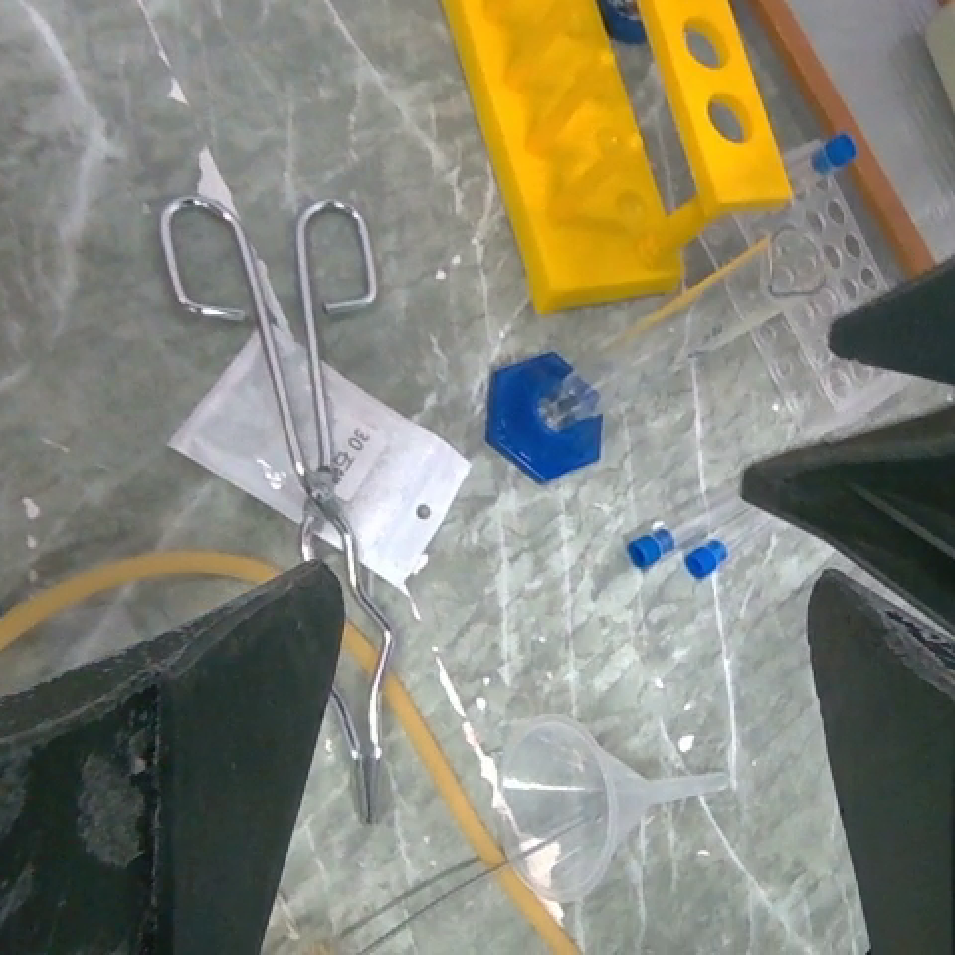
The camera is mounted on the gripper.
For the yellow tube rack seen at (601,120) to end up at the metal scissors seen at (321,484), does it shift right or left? left
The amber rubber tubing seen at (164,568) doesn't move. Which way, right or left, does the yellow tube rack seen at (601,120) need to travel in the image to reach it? left
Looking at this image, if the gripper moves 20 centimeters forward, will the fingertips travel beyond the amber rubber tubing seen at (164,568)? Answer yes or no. yes
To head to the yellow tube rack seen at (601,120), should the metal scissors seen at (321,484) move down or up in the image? up
